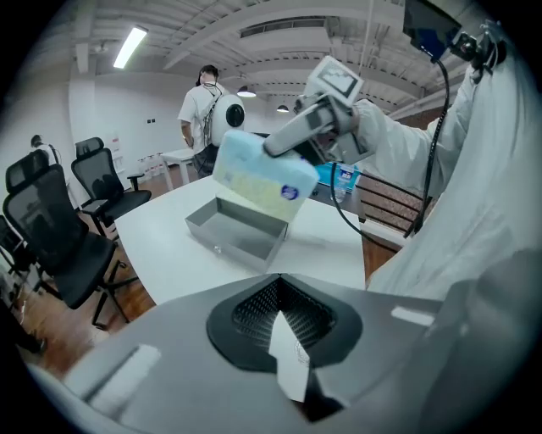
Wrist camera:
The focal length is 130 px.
Prompt: Where in the image do you see any pack, and how far from the camera (in cm)?
Response: 264,175, 15.4 centimetres

Prompt: camera to pixel 227,247 distance pls
(in cm)
Response: roughly 26.7 centimetres

Prompt: What's farther from the viewpoint: pixel 293,240 or pixel 289,131?
Response: pixel 293,240

Prompt: Do you see an empty box anywhere? Reply YES or NO.
Response: YES

